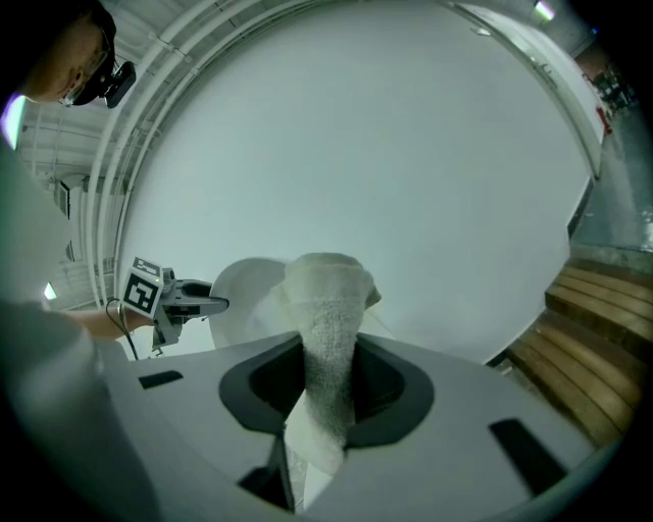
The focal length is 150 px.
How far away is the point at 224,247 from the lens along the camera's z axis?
0.621 meters

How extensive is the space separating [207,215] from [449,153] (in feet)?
3.396

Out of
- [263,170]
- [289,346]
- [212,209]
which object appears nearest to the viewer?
[289,346]

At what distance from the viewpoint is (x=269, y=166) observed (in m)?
0.524

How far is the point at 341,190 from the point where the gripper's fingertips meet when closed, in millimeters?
476

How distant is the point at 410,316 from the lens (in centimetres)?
49.9

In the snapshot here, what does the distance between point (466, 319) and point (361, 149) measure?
73.4cm

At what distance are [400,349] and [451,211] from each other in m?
0.549

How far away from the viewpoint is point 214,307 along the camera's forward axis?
0.243 m

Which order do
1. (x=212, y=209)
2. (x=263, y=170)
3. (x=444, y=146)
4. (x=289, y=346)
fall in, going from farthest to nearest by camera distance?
(x=212, y=209), (x=263, y=170), (x=444, y=146), (x=289, y=346)

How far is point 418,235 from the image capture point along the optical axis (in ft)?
1.501

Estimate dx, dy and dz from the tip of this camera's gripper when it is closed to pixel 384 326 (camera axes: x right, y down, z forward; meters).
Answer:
(0.212, 0.199, 0.418)

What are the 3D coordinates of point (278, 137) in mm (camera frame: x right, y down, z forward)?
(-197, -477, 500)

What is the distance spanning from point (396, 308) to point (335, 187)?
469 millimetres

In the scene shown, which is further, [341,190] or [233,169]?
[233,169]

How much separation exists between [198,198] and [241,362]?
91.1cm

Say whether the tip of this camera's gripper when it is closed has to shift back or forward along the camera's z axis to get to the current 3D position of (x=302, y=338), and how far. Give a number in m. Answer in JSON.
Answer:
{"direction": "back", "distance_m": 0.019}

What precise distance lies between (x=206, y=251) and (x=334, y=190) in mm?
671

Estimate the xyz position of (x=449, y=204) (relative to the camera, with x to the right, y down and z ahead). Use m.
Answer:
(0.401, -0.180, 0.421)

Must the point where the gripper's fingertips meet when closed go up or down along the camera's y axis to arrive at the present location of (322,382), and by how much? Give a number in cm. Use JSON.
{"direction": "down", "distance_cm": 2.4}

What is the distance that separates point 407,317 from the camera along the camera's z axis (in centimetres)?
50.2

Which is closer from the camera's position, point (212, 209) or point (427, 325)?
point (427, 325)

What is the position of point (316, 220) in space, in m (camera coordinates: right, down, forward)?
(-0.040, -0.130, 0.520)

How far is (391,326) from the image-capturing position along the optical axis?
52.0 centimetres

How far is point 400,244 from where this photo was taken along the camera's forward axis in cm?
47.4

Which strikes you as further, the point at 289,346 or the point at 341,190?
the point at 341,190

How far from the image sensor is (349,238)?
506 millimetres
